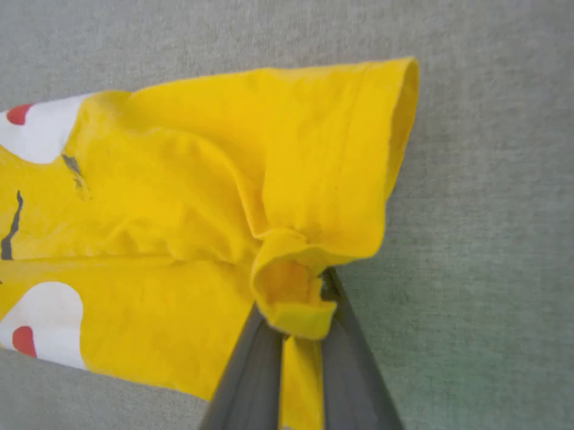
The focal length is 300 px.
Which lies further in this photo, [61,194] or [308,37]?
[61,194]

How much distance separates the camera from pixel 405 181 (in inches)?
4.15

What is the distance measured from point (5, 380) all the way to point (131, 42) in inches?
9.02

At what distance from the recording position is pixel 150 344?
128mm

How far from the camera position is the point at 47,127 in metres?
0.15

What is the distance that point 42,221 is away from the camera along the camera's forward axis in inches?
6.15

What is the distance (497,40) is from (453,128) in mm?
33

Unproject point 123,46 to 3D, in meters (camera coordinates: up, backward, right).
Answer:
(0.094, -0.174, -0.090)

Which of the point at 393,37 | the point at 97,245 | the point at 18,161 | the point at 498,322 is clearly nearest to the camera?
the point at 498,322

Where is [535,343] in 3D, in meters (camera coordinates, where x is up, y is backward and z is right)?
(-0.041, -0.086, 0.080)

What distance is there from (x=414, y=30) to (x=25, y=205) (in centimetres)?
20.4

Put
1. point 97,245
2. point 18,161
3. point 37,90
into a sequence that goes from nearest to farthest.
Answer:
point 97,245, point 18,161, point 37,90

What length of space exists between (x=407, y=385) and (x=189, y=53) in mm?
176

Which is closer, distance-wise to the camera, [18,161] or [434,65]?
[434,65]

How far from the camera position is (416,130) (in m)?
0.11

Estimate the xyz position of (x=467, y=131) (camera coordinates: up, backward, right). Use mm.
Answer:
(29, -100, 62)

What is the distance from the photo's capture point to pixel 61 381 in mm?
165

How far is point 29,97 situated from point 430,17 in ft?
0.80

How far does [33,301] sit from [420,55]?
0.711 feet

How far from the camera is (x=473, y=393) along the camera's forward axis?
0.09m

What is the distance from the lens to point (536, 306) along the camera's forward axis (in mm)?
86

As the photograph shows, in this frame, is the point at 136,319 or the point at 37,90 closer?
the point at 136,319

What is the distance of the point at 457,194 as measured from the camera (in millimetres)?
98
